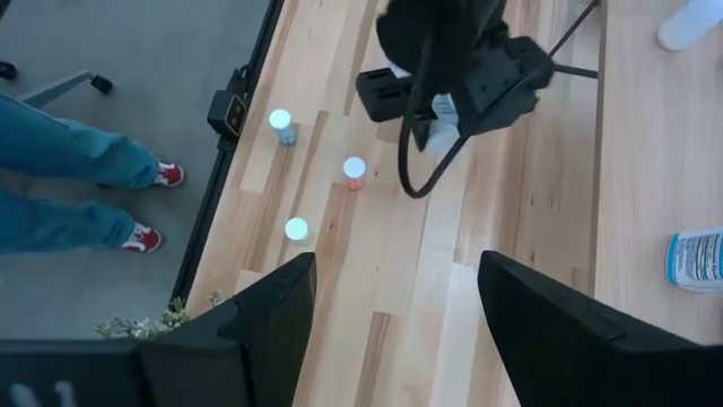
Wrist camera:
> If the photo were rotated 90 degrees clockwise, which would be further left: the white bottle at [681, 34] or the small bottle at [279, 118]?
the small bottle
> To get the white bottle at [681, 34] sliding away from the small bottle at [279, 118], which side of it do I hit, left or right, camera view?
left
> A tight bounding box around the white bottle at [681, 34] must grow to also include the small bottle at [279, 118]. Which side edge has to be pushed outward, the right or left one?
left
